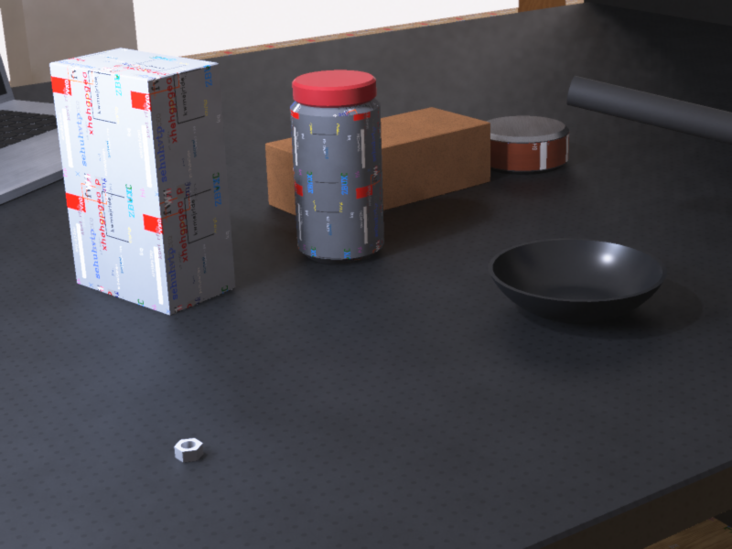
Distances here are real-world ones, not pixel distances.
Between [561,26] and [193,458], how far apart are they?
1.290 m

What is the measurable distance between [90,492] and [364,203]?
0.347 metres

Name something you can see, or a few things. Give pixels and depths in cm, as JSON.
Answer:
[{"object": "can", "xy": [528, 145], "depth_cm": 109.4}, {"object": "jar", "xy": [338, 166], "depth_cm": 87.8}, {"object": "box", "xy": [145, 177], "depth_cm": 80.1}, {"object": "nut", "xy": [188, 450], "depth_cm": 64.2}]

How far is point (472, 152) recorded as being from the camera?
1.067 metres

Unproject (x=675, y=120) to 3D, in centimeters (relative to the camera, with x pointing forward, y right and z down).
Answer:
(87.9, 22.1, -11.0)

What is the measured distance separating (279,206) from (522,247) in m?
0.260

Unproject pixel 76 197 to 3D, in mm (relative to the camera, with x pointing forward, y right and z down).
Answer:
(858, -202, -54)

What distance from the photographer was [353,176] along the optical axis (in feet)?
2.897

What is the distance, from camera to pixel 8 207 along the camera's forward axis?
1.066 meters

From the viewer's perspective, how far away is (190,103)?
31.60 inches

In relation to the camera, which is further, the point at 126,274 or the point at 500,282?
the point at 126,274

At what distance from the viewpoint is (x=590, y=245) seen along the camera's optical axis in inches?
33.79

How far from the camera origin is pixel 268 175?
1.037 metres

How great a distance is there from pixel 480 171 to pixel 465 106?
0.292m

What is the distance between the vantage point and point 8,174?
1.119m

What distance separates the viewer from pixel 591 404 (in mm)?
691

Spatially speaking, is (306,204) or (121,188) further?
(306,204)
